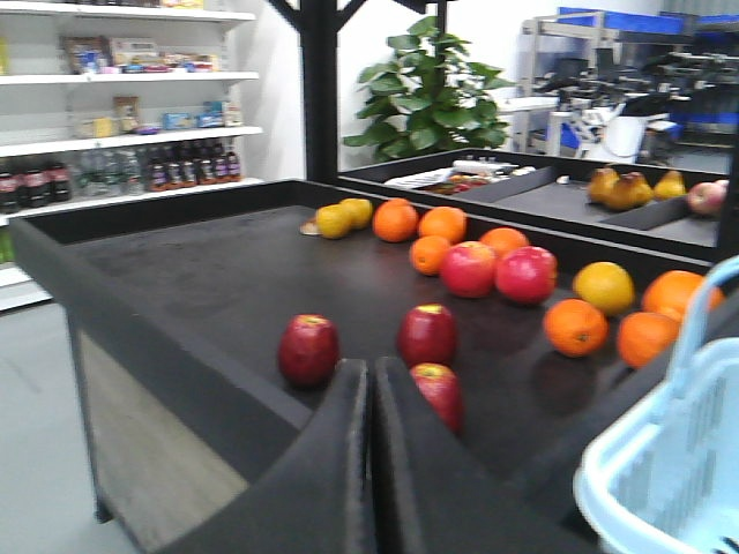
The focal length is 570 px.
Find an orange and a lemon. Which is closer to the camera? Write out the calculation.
Orange: pixel (575, 328), depth: about 70.9 cm
Lemon: pixel (602, 283), depth: about 82.0 cm
Depths: 70.9 < 82.0
Closer to the camera: orange
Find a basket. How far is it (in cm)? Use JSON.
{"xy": [655, 485], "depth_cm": 37.5}
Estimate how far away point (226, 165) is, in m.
3.158
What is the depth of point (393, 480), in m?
0.083
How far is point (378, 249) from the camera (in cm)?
118.5
